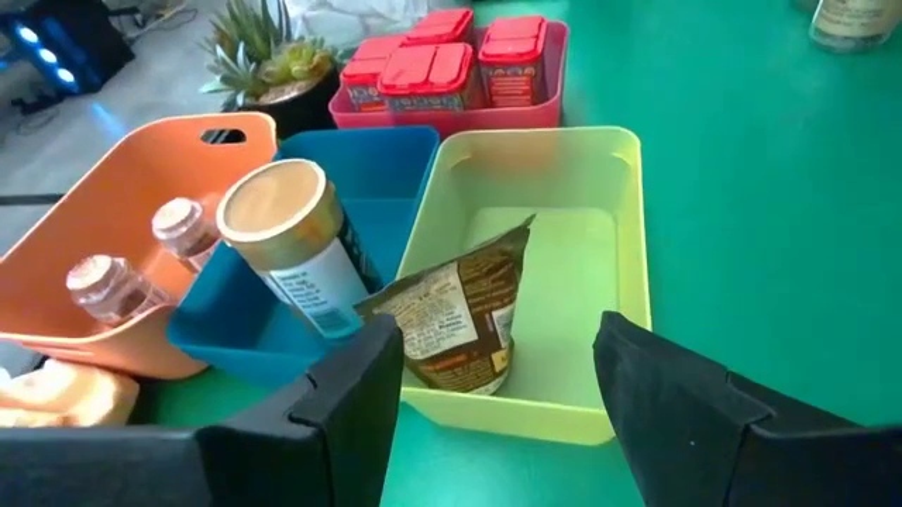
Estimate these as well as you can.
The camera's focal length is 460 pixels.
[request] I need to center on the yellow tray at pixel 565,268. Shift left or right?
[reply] Right
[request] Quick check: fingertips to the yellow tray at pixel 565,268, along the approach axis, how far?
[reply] 205 millimetres
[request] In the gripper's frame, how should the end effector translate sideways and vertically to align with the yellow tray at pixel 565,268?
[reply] Right 67 millimetres; down 61 millimetres
